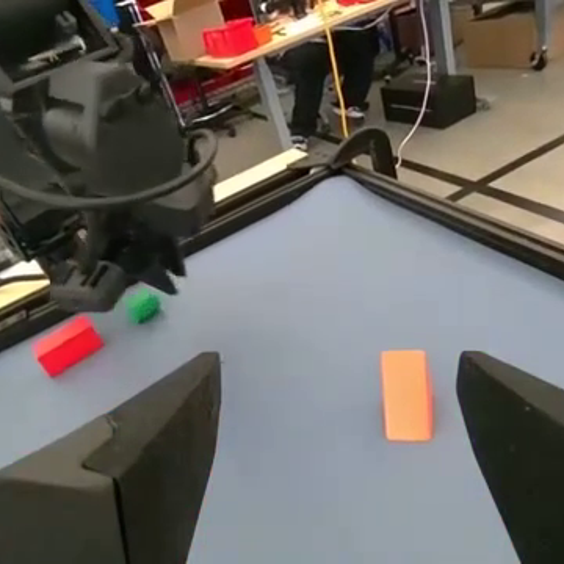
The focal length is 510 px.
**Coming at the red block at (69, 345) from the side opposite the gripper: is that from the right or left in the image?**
left

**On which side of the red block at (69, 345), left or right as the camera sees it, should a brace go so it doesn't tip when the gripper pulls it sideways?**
right

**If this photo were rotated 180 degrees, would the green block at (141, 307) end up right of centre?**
yes

